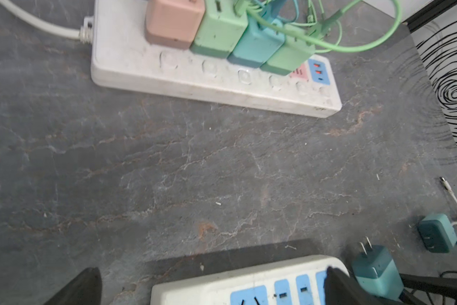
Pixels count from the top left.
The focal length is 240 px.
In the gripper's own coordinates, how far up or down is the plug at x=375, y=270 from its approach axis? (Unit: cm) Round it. Down by 13 centimetres
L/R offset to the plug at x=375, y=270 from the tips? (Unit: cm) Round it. Right by 17 centimetres
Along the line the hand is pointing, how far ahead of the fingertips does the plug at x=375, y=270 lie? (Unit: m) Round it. About 0.10 metres
